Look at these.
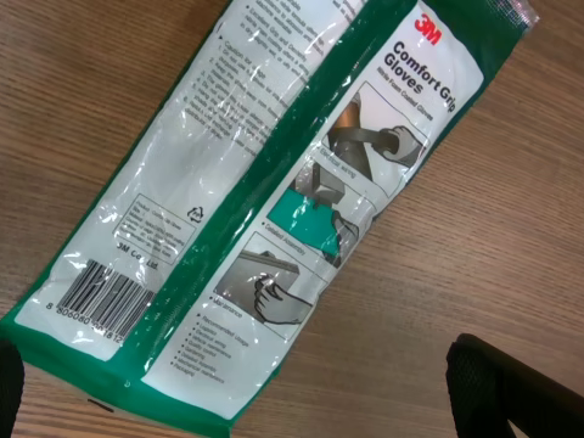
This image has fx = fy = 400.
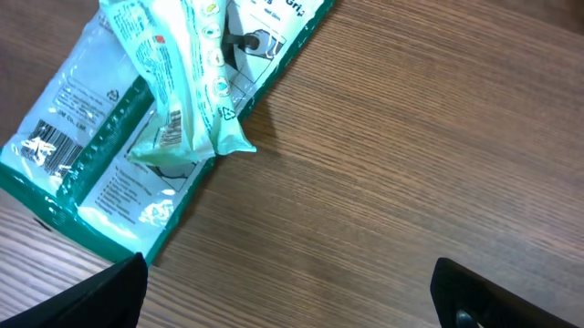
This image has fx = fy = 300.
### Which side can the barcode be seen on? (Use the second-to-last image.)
Left

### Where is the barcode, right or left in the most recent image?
Left

